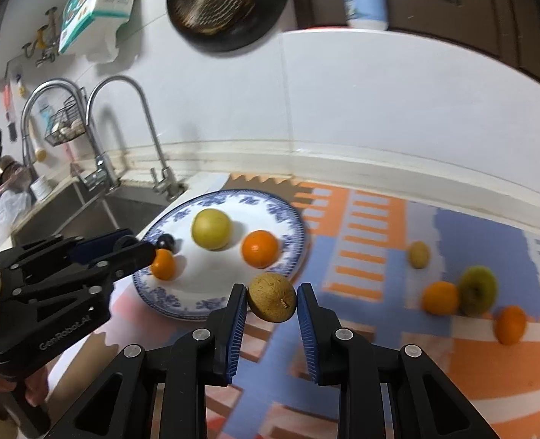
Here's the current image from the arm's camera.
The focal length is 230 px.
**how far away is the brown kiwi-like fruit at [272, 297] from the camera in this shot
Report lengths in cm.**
The brown kiwi-like fruit at [272, 297] sits 11.1 centimeters from the camera.

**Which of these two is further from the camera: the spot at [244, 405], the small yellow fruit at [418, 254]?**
Between the spot at [244, 405] and the small yellow fruit at [418, 254], the one lying at greater depth is the small yellow fruit at [418, 254].

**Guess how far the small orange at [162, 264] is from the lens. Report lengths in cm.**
The small orange at [162, 264] is at a depth of 23.3 centimeters.

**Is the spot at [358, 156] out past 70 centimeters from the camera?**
no

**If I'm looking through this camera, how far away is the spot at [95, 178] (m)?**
The camera is separated from the spot at [95, 178] by 0.476 meters.

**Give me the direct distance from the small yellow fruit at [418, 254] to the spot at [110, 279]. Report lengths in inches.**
Taking depth into account, the small yellow fruit at [418, 254] and the spot at [110, 279] are 10.5 inches apart.

